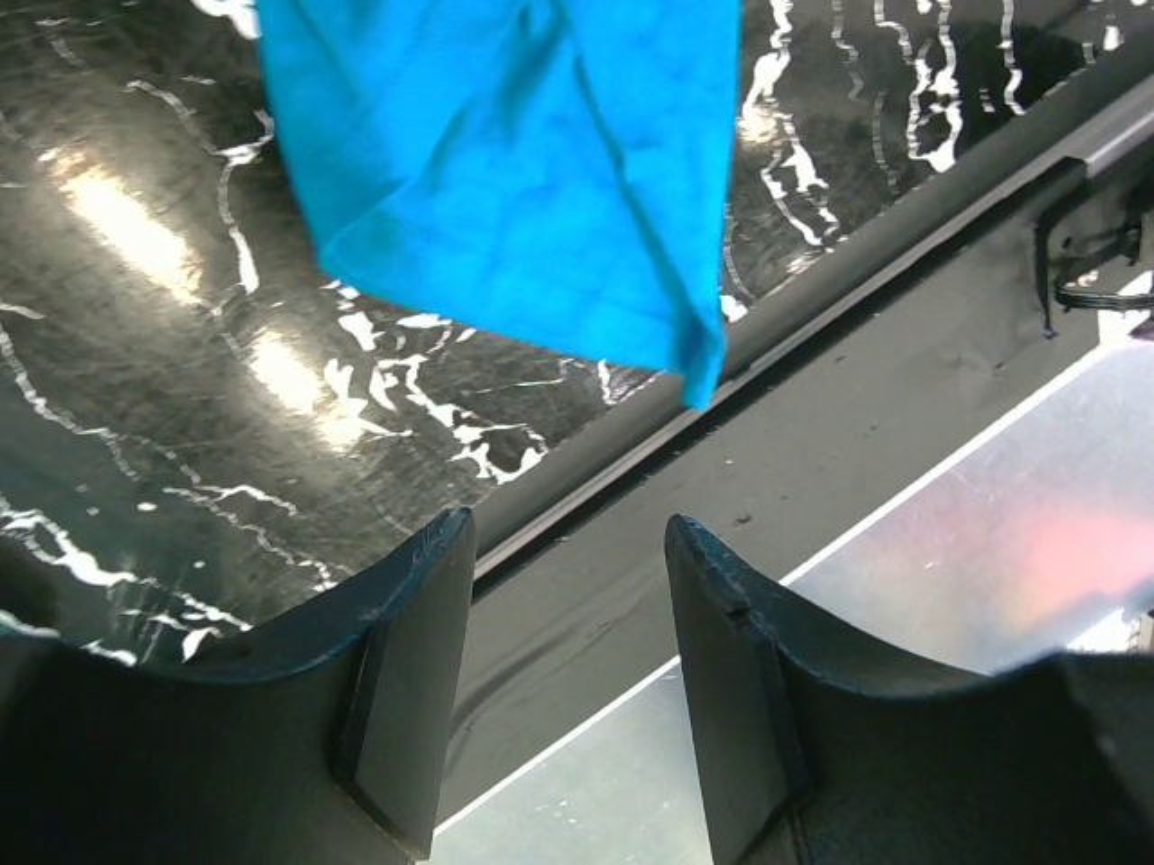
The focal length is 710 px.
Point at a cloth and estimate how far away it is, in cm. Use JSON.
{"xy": [507, 163], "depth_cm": 21.1}
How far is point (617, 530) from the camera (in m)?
0.320
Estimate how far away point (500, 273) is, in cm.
22.6
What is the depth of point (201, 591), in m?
0.257
